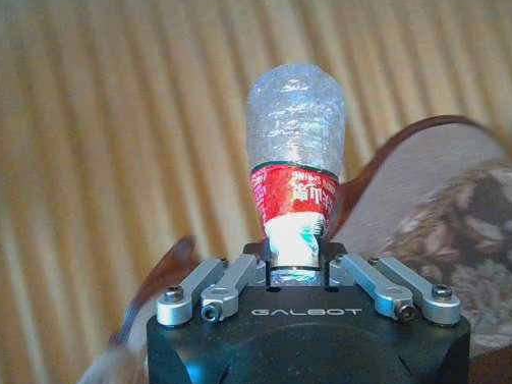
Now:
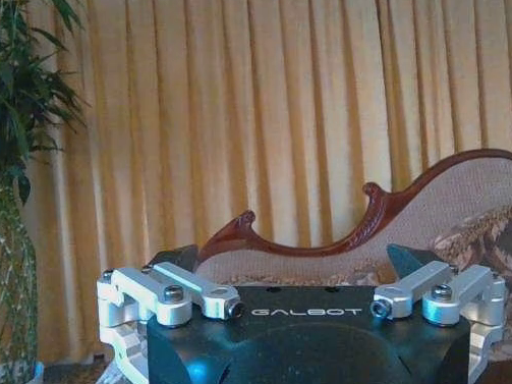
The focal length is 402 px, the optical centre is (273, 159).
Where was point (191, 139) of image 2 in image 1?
[116, 171]
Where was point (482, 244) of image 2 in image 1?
[453, 216]
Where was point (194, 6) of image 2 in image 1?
[96, 26]
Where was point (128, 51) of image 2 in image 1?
[27, 86]
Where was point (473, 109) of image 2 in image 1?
[413, 86]
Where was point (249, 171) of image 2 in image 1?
[188, 195]
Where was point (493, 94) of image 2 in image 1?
[429, 67]
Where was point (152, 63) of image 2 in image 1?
[56, 95]
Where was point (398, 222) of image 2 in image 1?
[358, 214]
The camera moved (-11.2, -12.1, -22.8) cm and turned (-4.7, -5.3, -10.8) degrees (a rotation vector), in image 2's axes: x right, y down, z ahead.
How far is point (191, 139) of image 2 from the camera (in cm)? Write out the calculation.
Match in image 1: (116, 171)
Lens distortion: small
Corrected for the turn = (116, 171) rotated by (4.7, 5.3, 10.8) degrees = (160, 113)
Shift in x = 160 - 191 = -31 px
Pixels from centre = 160 - 273 = -113 px
Depth = (focal length * move right - pixels from centre * move ahead) / shift = (402 * (-11.2) - (-113) * (-22.8)) / (-31) = (-4502.4 - 2576.4) / (-31) = -7078.8 / (-31) = 228.3 cm
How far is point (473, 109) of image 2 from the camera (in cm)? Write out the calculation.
Match in image 1: (413, 86)
Lens distortion: small
Corrected for the turn = (413, 86) rotated by (4.7, 5.3, 10.8) degrees = (474, 81)
Shift in y = 81 - 109 = -28 px
Pixels from centre = 81 - 159 = -78 px
Depth = (focal length * move down - pixels from centre * move ahead) / shift = (402 * (-12.1) - (-78) * (-22.8)) / (-28) = (-4864.2 - 1778.4) / (-28) = -6642.6 / (-28) = 237.2 cm
